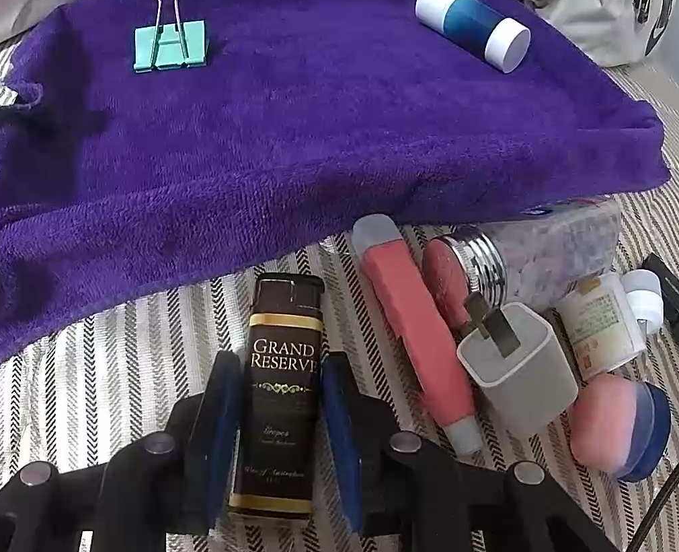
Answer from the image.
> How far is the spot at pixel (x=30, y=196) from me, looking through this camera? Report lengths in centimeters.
12
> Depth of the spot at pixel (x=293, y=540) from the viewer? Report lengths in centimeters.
10
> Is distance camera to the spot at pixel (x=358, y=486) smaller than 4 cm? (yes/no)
No.
